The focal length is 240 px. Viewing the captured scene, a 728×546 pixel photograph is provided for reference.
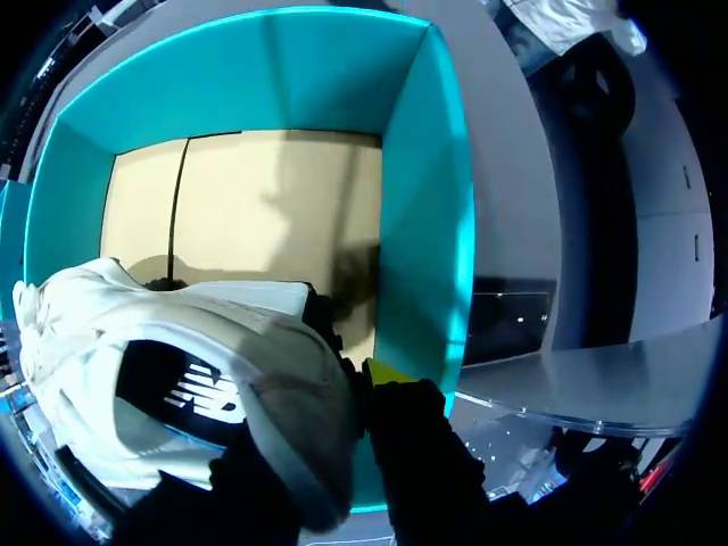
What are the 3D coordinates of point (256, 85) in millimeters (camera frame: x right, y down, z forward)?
(-79, -148, 136)

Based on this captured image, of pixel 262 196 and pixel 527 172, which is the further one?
pixel 527 172

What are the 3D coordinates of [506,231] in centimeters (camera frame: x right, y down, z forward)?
(18.1, -4.9, 24.7)

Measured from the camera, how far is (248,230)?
205 millimetres

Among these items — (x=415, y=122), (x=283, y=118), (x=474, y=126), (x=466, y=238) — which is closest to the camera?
(x=466, y=238)

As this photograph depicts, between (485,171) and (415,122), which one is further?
(485,171)

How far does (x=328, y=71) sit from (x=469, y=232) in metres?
0.151

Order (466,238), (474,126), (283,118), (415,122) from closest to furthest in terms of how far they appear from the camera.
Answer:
(466,238), (415,122), (283,118), (474,126)

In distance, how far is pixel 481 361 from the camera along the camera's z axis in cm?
24.8

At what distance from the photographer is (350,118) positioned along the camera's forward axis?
190mm

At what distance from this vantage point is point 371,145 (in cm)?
21.8

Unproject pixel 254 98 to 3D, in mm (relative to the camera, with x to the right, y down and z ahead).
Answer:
(-86, -147, 150)

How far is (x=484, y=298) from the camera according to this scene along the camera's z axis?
245mm

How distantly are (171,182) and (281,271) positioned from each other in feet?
0.539

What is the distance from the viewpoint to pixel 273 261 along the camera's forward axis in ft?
0.684

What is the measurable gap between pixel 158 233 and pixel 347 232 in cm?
20.3

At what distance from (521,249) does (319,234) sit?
24.4 cm

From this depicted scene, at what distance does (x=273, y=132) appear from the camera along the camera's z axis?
203mm

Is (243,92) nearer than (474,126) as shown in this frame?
Yes

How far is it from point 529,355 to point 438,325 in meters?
0.274

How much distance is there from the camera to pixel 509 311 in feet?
0.823

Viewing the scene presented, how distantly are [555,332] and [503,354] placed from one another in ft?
0.393

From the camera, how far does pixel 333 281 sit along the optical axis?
21.7 centimetres
